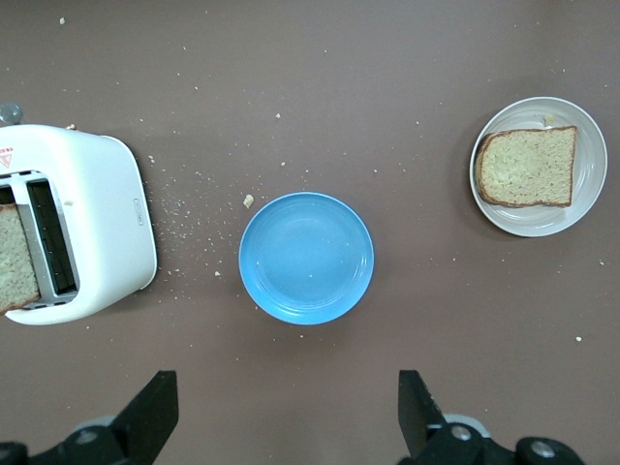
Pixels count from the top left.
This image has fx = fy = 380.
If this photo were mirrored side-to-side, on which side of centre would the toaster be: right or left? right
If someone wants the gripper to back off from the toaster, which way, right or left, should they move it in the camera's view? right
